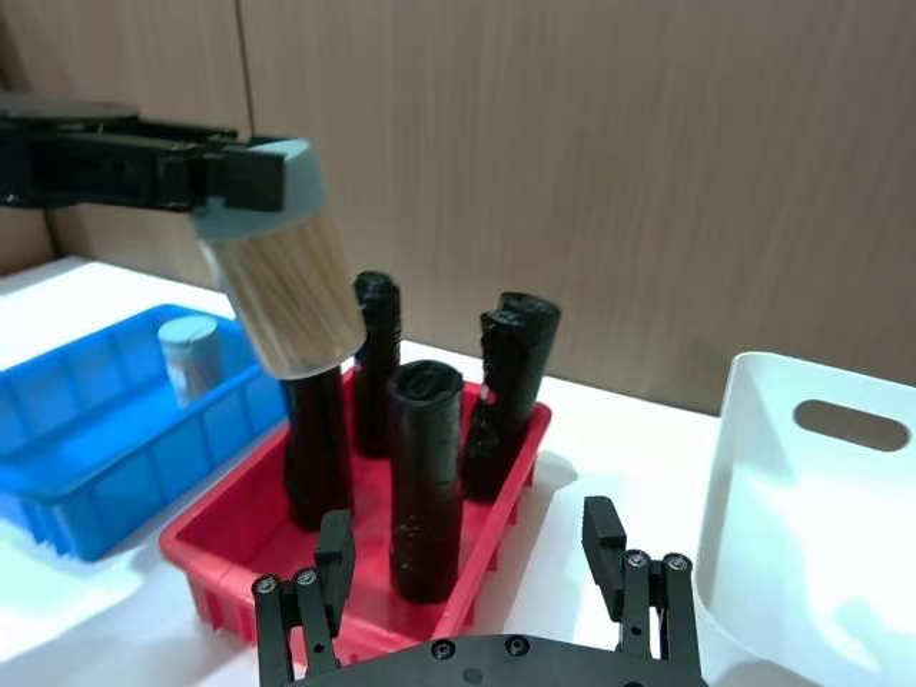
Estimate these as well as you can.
[INFO] the black roll at (424, 387) grip opening: 3.8 cm
[INFO] depth at the tall white plastic bin: 42.1 cm
[INFO] closer to viewer the blue box vs the black roll at (424, 387): the black roll
